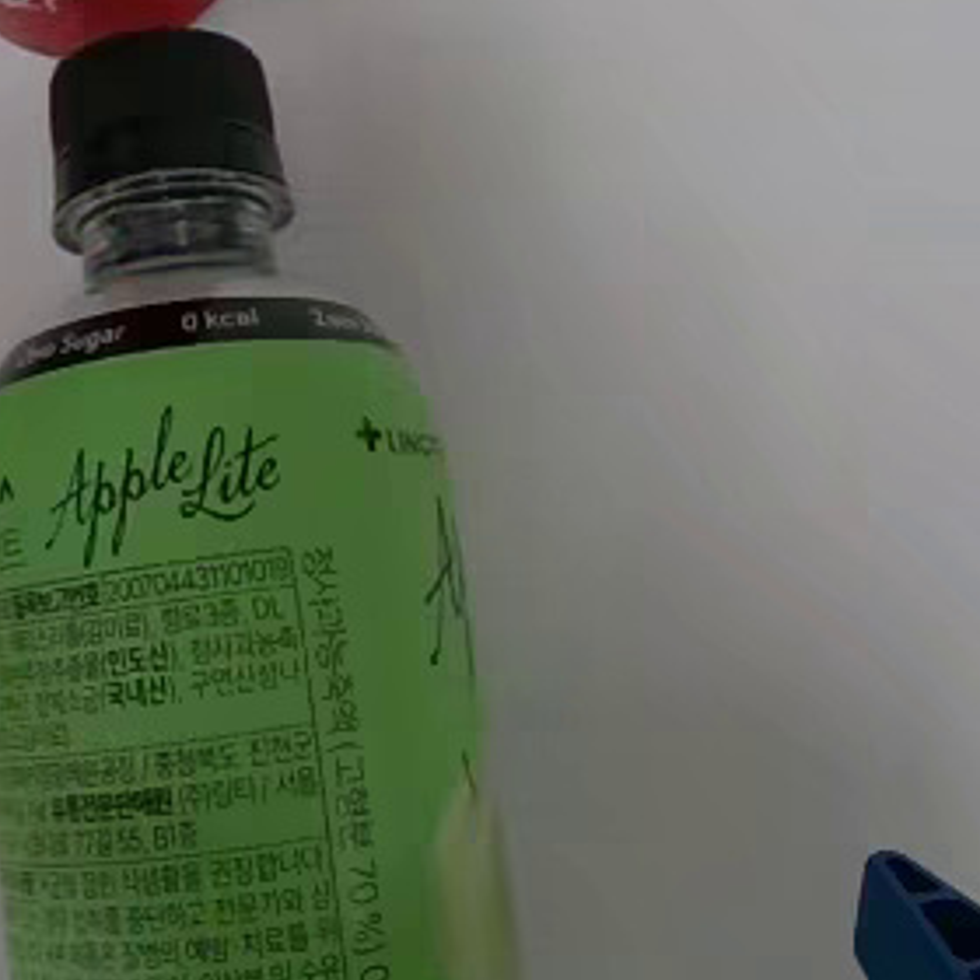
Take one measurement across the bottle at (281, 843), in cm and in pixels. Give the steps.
Real size ≈ 5.8 cm
Endpoints: (5, 883), (490, 813)
Size in pixels = √((490 - 5)² + (883 - 813)²) = 490 px
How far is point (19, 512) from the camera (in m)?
0.16
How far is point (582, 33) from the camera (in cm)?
22.0
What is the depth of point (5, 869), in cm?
16.3
